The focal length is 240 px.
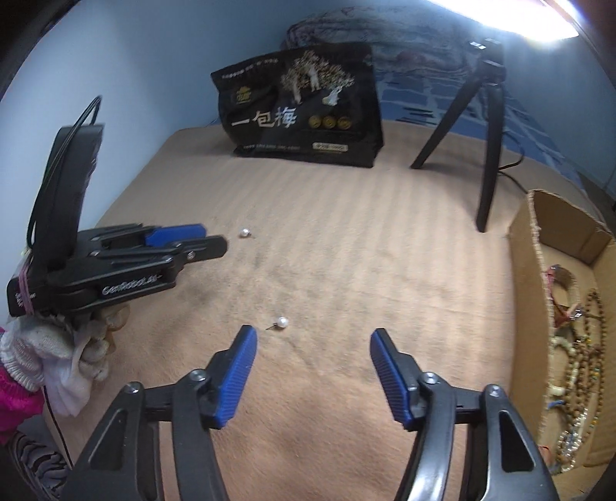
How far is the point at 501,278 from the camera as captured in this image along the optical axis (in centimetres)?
16.8

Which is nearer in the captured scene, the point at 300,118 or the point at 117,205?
the point at 300,118

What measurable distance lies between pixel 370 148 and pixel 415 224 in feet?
0.374

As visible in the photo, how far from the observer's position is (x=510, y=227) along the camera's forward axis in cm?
18.1

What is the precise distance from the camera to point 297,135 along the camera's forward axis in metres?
0.286

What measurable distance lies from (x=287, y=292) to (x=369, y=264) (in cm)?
7.5

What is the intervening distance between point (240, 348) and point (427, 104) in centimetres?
63.6

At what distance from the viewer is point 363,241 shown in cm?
21.5

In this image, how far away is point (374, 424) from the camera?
0.428ft

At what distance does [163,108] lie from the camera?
41.6cm

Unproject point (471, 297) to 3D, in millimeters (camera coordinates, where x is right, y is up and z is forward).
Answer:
(135, -25, 165)

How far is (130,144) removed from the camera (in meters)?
0.381

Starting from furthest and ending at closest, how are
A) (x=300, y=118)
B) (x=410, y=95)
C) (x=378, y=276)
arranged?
(x=410, y=95) > (x=300, y=118) > (x=378, y=276)

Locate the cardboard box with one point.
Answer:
[539,293]

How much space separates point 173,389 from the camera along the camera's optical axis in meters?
0.067

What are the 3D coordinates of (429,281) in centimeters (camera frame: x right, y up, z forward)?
(10.0, -1.2, 18.2)

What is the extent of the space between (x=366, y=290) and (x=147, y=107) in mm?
633

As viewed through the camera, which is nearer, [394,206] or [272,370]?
[272,370]
